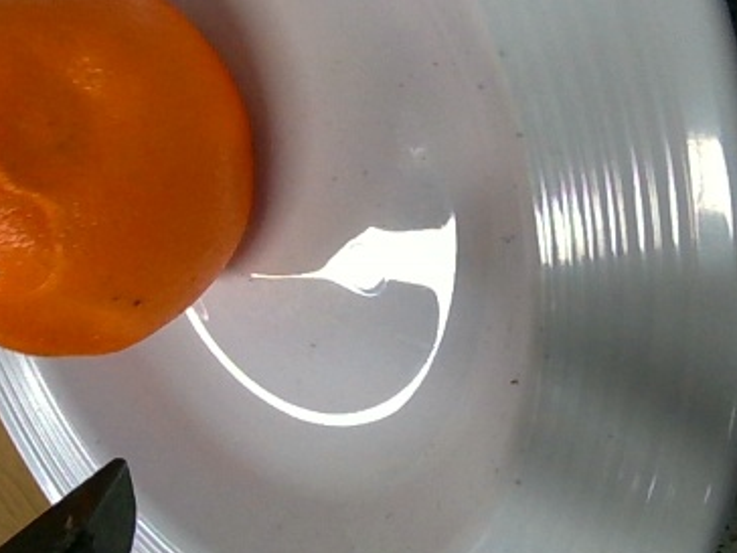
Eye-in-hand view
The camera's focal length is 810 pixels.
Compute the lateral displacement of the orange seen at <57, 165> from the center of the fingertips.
Left 6.2 cm
